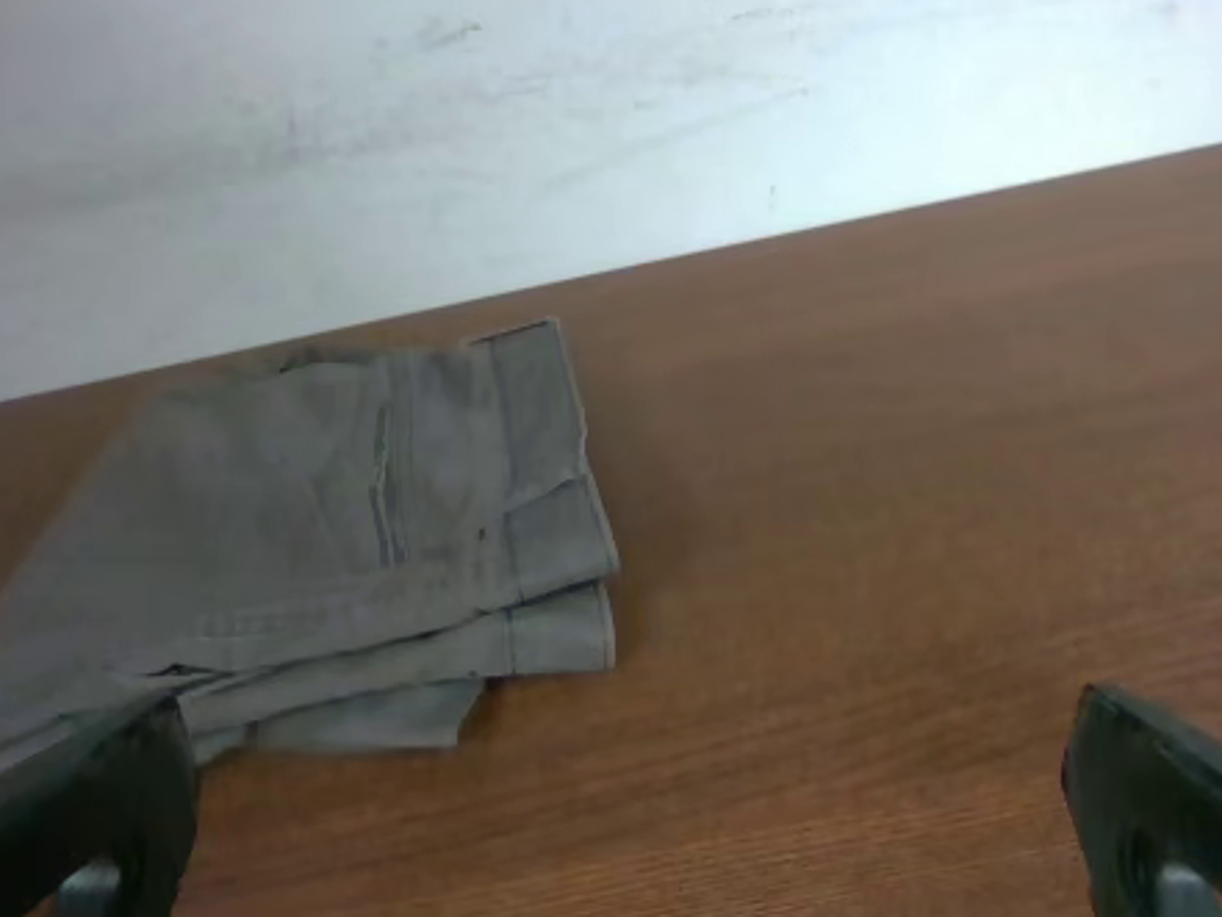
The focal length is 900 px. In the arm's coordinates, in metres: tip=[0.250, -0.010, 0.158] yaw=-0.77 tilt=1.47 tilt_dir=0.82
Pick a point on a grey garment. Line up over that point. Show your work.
Grey garment: at (317, 513)
Where the gripper would land: below the image
Offset right in the image ≈ -0.167 m
Offset up in the image ≈ 0.246 m
Image right, in the arm's axes = (cos(yaw), sin(yaw)) = (cos(-0.77), sin(-0.77)) = (0.718, -0.696)
Image up, in the arm's axes = (-sin(yaw), cos(yaw)) = (0.696, 0.718)
Move = offset right × image right + offset up × image up = -0.167 × (0.718, -0.696) + 0.246 × (0.696, 0.718) = (0.051, 0.293) m
Target = tip + move = (0.250, -0.010) + (0.051, 0.293) = (0.301, 0.283) m
Distance to move = √(0.051² + 0.293²) = 0.297 m
Lined up before moving (within 0.02 m)? 0.297 ≥ 0.02, so no
